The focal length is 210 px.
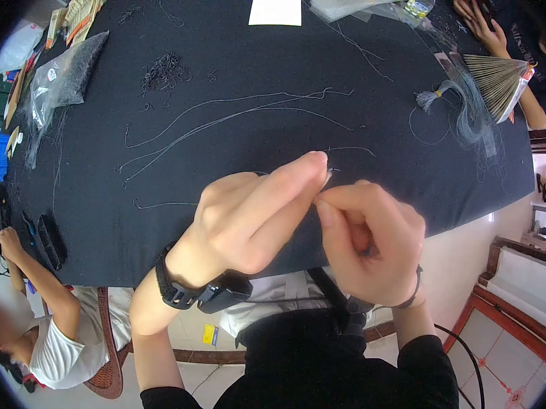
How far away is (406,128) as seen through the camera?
21.3cm

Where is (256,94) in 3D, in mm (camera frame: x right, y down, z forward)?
(-19, -123, 210)

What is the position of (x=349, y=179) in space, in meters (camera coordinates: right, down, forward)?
(0.084, -0.028, 0.220)

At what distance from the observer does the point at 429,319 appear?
0.209 metres

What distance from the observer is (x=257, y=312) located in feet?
1.310

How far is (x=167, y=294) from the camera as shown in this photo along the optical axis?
0.518 ft

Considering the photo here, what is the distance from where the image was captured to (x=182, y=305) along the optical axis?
16.8 cm

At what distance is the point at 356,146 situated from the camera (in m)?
0.217

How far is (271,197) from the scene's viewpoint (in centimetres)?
9.7

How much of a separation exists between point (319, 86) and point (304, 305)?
381 millimetres

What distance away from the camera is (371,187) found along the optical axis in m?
0.096

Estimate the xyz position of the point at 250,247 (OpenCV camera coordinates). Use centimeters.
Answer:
(-1.1, 2.1, 10.1)

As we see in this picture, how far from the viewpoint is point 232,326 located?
41.2 centimetres
